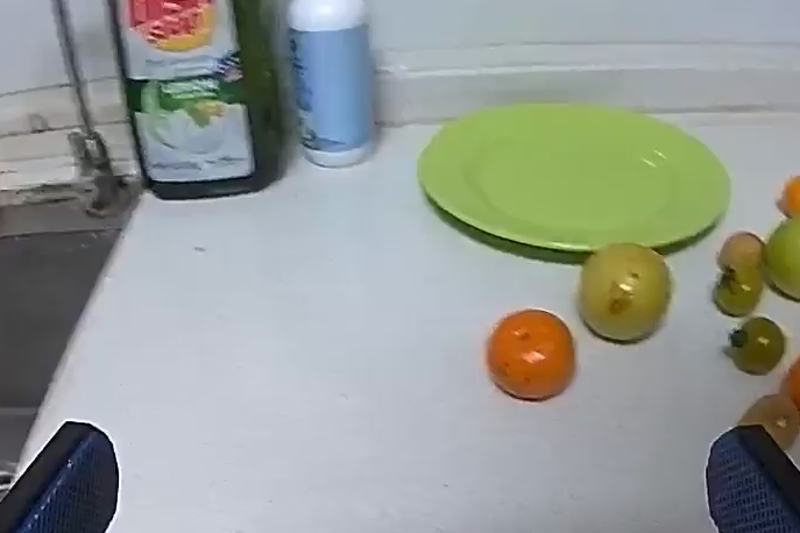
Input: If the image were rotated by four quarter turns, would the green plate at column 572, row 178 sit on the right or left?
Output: Right.
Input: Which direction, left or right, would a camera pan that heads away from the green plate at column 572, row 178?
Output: Left.
